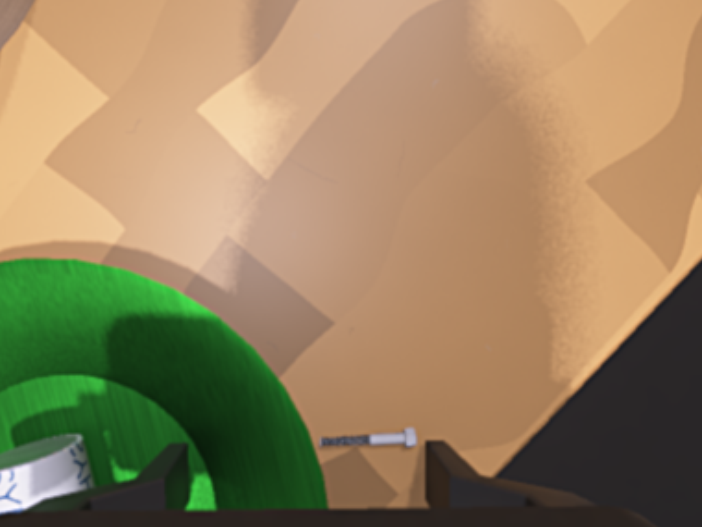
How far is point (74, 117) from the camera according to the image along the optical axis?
137 mm

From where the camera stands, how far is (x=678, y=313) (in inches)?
24.84

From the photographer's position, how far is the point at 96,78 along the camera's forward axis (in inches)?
5.42

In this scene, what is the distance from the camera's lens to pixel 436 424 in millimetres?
144

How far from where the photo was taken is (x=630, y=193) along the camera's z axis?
0.493 feet
